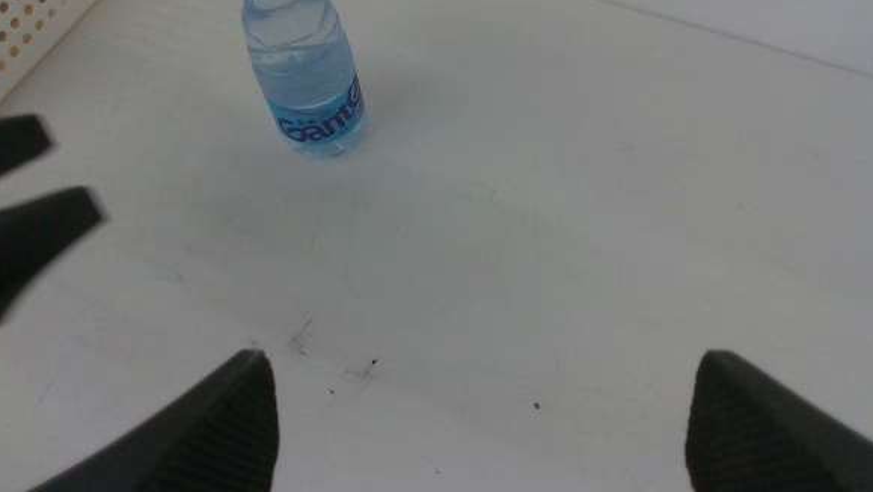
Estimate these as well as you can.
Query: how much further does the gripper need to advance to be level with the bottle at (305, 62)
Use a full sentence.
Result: In the gripper's forward direction, the gap from the tips to the bottle at (305, 62) measures 33.0 centimetres.
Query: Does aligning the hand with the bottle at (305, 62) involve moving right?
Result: No
